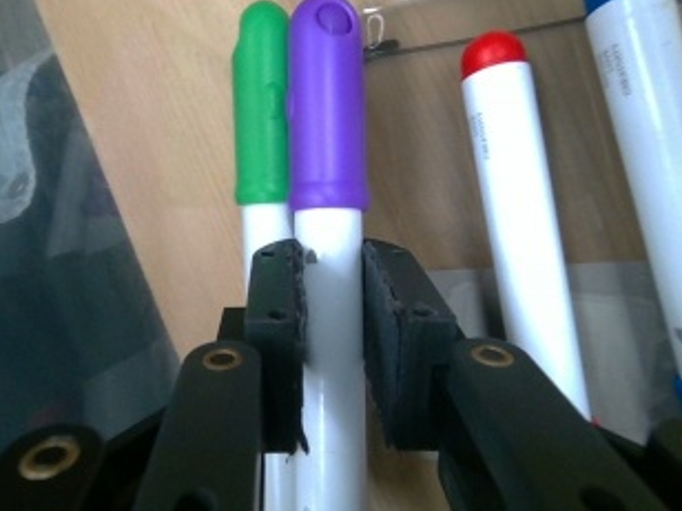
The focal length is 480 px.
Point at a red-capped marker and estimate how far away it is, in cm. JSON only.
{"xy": [512, 191], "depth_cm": 10.4}
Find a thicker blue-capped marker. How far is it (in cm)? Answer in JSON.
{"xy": [669, 180], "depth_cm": 9.5}
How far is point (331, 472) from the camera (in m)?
0.09
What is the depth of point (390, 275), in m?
0.08
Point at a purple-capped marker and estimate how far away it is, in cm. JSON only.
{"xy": [326, 202], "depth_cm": 8.8}
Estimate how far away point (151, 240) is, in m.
0.16
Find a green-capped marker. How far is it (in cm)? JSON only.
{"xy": [260, 113], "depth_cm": 9.2}
